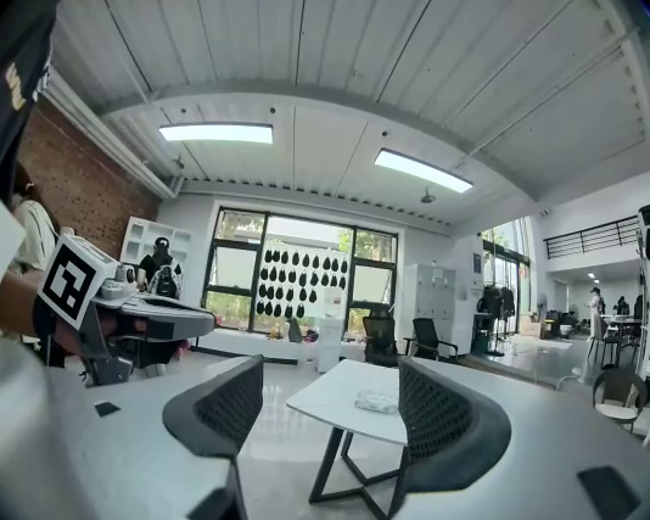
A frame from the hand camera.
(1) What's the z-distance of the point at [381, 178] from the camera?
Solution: Roughly 248.2 centimeters.
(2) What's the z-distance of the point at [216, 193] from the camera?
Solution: Roughly 287.3 centimeters.
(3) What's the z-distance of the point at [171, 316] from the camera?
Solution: Roughly 15.4 centimeters.
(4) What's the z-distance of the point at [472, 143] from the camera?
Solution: Roughly 149.4 centimeters.
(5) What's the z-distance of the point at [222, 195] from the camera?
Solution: Roughly 299.7 centimeters.
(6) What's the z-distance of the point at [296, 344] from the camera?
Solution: Roughly 274.4 centimeters.
